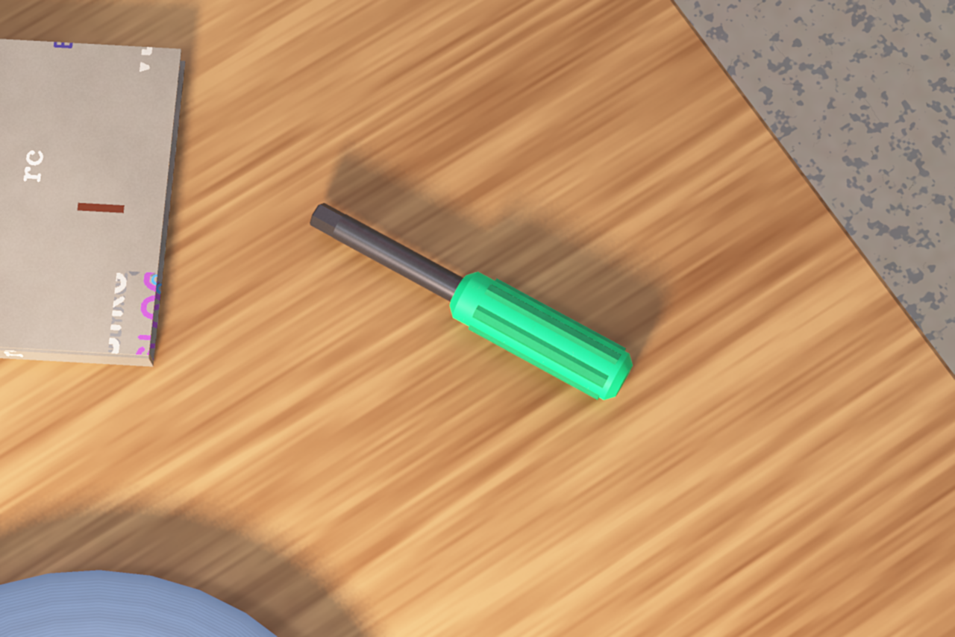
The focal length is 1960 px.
Give an estimate of the distance between the spot at pixel (70, 118) and the screwdriver at (496, 311). 17.4 centimeters
Say the depth of the screwdriver at (496, 311). 69.5 centimeters
Estimate depth: the spot at pixel (70, 118). 72.1 centimeters
Now find how far the spot at pixel (10, 579) is from the spot at pixel (38, 146). 15.7 centimeters
